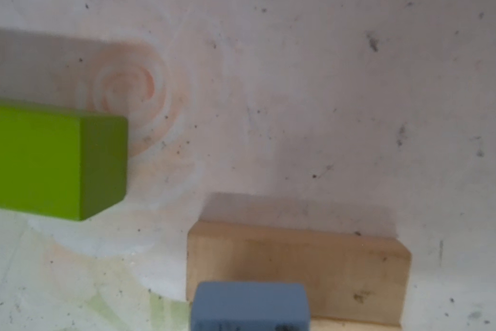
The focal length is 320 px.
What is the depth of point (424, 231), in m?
0.12
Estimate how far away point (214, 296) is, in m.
0.08
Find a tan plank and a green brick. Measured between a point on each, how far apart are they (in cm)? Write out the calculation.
Tan plank: pixel (351, 270), depth: about 10.7 cm
Green brick: pixel (33, 158), depth: about 9.2 cm
Offset across the image: about 10.1 cm
Depth offset = 10.7 - 9.2 = 1.5 cm
Straight-line distance = sqrt(offset across the image^2 + depth offset^2) = sqrt(10.1^2 + 1.5^2) = 10.2 cm
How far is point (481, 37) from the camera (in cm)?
10.3
